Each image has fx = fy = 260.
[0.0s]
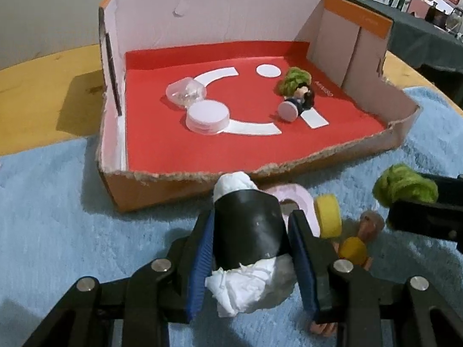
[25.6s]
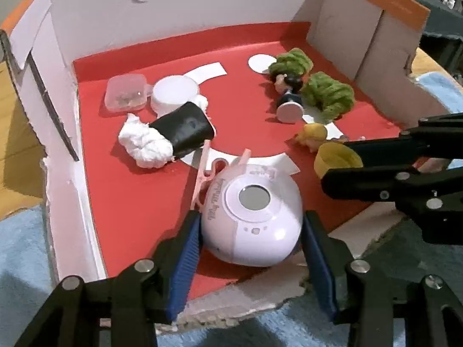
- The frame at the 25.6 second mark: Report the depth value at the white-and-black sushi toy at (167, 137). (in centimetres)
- 15.6 cm or so.
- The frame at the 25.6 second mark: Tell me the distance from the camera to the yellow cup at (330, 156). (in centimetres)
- It's 15.7 cm away.
